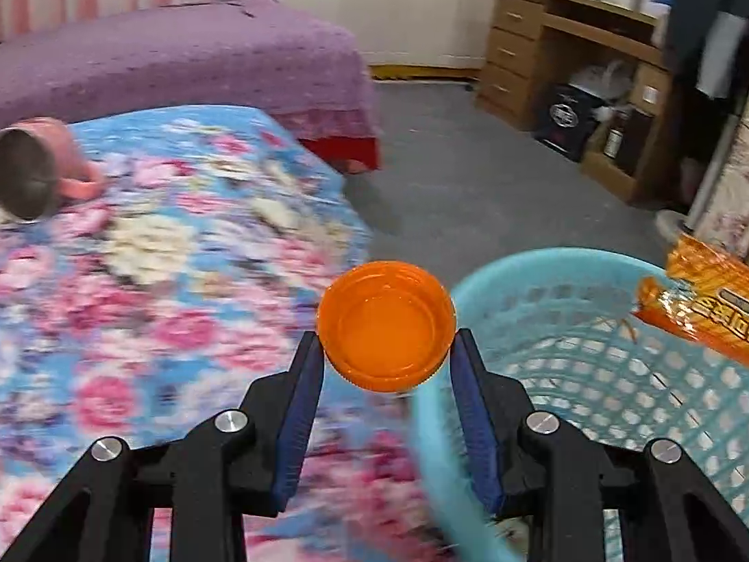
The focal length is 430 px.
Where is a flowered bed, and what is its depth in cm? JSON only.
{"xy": [42, 297], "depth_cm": 19.1}
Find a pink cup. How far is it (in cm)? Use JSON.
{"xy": [32, 173], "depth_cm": 25.0}
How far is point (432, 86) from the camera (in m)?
2.52
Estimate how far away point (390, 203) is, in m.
1.30
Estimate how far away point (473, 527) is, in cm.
12.1
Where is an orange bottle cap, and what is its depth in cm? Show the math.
Location: (385, 327)
Edges: (330, 361), (445, 290)
Apparent size = sqrt((445 - 330)^2 + (361 - 290)^2) = 135 px
Physical size ≈ 3.8 cm
Distance = focal length * physical size / apparent size = 430 * 3.8 / 135 = 12.1 cm
